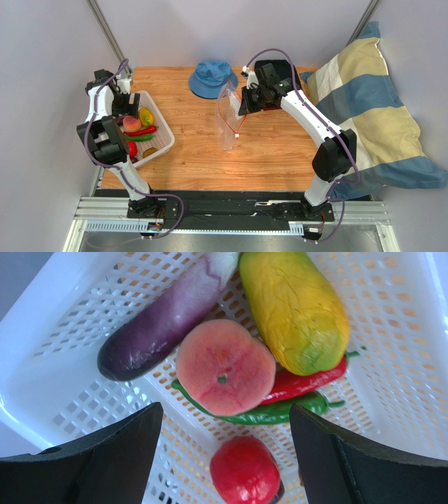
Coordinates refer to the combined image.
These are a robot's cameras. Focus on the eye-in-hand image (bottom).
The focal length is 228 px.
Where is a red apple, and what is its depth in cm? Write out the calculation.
Position in the image: (244, 472)
Opposite edges: (210, 470), (277, 470)
Apparent size = 277 - 210 = 67 px
Physical size ≈ 7.3 cm
Distance from the camera = focal length × physical size / apparent size = 228 × 7.3 / 67 = 24.8 cm
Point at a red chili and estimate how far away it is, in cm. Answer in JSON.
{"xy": [308, 383], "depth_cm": 21.3}
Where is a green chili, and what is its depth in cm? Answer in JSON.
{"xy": [273, 412], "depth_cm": 23.6}
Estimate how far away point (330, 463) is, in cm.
9.0
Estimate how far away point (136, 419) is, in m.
0.11
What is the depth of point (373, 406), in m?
0.26
